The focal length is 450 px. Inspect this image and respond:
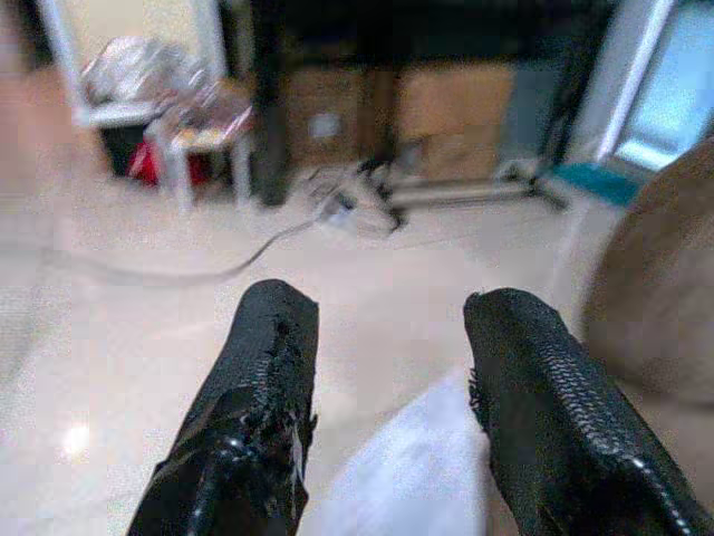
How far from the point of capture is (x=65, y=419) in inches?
34.51

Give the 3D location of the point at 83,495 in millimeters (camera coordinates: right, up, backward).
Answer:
(-472, -397, -778)

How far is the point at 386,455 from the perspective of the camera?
1.473 feet

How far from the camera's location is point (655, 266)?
0.43m

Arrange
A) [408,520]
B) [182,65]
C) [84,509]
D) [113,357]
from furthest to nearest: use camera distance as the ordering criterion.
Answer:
[182,65]
[113,357]
[84,509]
[408,520]

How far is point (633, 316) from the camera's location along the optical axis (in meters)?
0.45

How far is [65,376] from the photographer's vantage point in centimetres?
94.8

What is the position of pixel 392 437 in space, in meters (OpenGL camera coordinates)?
(0.034, -0.177, -0.463)

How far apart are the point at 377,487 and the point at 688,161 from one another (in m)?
0.44

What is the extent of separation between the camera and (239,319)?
0.08 meters

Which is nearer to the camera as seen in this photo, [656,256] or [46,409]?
[656,256]

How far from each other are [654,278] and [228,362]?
0.47 metres

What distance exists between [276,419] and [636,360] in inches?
19.59

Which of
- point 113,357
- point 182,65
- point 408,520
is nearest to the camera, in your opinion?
point 408,520

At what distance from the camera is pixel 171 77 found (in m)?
1.27

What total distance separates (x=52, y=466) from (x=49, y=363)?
0.24m

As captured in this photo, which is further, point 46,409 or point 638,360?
point 46,409

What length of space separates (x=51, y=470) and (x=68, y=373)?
0.688 feet

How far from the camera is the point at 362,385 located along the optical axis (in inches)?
37.56

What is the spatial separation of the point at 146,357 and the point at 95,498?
294 millimetres

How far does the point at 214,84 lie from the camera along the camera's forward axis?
4.440 ft

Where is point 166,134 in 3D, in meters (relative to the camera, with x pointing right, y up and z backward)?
(-0.586, 0.391, -1.387)

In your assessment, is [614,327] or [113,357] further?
[113,357]
